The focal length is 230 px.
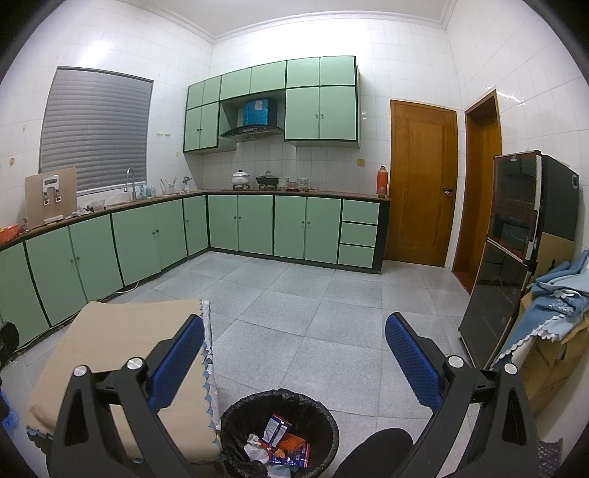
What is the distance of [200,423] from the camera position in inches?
12.14

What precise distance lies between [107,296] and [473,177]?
391.8 centimetres

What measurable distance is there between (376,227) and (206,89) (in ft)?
9.135

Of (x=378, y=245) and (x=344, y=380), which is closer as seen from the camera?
(x=344, y=380)

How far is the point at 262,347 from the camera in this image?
1.215 m

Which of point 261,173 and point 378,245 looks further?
point 261,173

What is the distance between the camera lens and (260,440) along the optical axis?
549mm

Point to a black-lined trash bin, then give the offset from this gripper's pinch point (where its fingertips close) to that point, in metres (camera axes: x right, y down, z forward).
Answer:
(236, 416), offset (-0.175, 0.457, 0.395)

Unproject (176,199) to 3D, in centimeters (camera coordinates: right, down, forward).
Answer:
(-125.4, -53.8, 213.3)

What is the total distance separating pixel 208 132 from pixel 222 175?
70.7 cm

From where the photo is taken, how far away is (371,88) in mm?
2144

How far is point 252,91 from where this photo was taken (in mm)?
2160

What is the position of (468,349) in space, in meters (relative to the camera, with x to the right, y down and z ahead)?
(1.067, 0.609, 0.981)

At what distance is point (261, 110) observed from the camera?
2.346 metres

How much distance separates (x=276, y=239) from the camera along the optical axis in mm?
2476

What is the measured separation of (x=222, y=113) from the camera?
7.920 feet

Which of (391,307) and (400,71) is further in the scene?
(400,71)

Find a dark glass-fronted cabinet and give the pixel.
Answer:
(512, 257)

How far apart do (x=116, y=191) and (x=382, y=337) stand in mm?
2782

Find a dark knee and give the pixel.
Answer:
(379, 452)
